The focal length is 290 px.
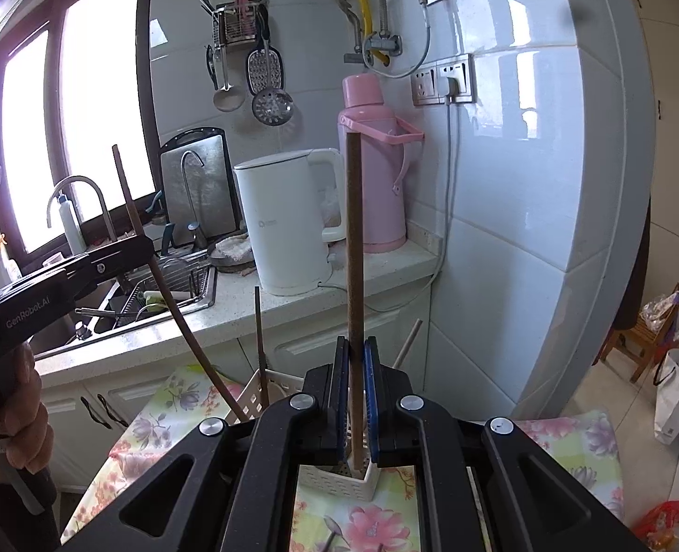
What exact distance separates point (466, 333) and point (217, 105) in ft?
2.750

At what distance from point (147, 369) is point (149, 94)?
931mm

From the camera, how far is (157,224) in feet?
2.953

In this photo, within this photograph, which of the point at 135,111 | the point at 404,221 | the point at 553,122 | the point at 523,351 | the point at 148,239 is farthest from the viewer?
the point at 135,111

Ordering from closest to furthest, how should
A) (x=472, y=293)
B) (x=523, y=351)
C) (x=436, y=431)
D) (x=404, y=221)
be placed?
(x=436, y=431), (x=523, y=351), (x=472, y=293), (x=404, y=221)

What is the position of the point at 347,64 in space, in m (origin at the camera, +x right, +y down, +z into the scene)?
(0.014, -0.619, 0.678)

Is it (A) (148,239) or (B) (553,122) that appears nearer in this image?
(A) (148,239)

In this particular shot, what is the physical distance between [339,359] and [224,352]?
0.523 metres

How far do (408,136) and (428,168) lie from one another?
8.5 cm

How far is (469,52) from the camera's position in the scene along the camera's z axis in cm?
32.1

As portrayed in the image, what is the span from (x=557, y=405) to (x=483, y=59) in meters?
0.802

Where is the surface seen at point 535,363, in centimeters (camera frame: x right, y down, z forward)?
(33.6, 15.2, 39.6)

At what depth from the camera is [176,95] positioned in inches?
27.81

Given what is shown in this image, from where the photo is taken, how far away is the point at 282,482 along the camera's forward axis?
0.050 metres

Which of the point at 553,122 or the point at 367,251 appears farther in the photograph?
the point at 367,251

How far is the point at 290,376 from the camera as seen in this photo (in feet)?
0.978

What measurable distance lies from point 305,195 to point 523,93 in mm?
387

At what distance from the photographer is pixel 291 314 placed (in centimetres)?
53.3

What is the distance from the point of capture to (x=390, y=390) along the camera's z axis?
0.089 metres

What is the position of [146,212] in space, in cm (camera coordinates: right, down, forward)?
(-75.0, -24.4, 91.4)

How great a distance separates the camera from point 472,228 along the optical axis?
483 millimetres

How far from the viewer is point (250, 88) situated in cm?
62.0

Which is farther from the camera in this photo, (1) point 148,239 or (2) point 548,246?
(2) point 548,246
